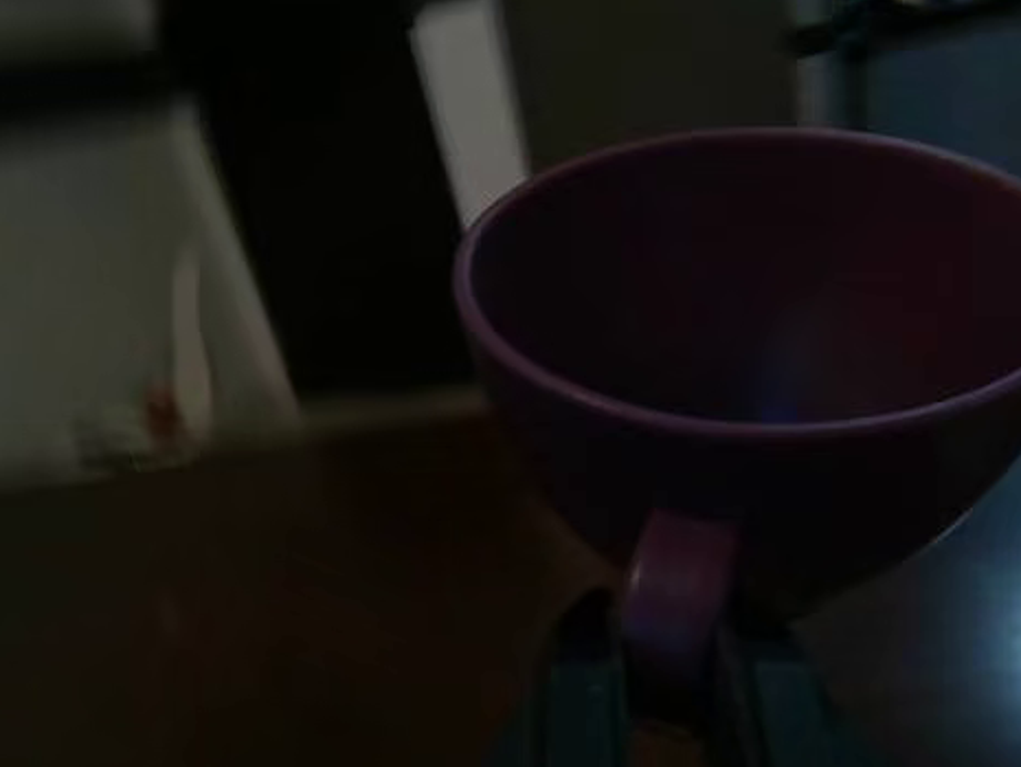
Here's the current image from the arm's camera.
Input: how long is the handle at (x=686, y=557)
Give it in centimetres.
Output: 2.3 cm.
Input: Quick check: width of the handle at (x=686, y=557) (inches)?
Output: 0.4 in.
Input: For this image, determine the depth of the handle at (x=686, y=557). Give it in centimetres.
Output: 10.1 cm.
